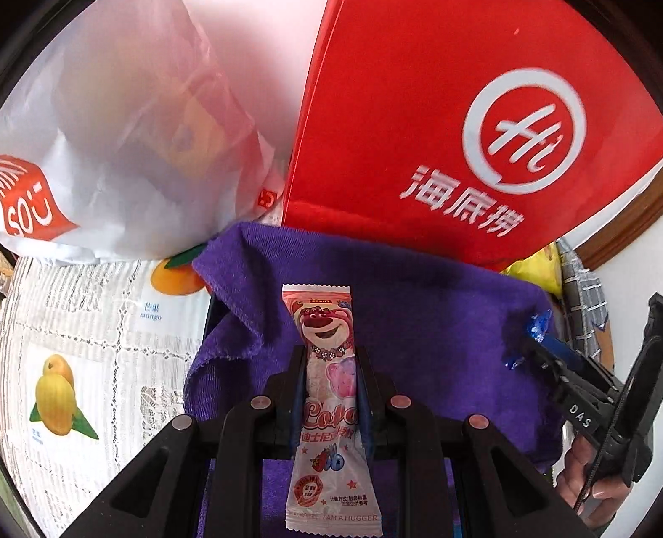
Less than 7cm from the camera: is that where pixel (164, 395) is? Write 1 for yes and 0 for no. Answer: 0
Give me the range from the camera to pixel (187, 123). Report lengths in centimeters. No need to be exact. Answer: Approx. 10cm.
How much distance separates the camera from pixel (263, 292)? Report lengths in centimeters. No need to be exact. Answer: Approx. 16cm.
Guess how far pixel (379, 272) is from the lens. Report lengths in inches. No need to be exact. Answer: Approx. 7in.
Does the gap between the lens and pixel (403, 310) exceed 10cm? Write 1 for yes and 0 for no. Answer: 1
